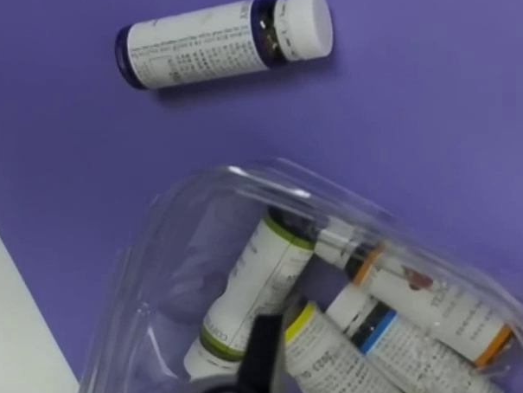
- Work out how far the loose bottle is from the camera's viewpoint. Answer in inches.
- 8.7 in from the camera.
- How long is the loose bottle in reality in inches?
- Around 3.2 in, longest side.
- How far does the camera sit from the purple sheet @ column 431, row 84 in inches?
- Around 9.0 in.
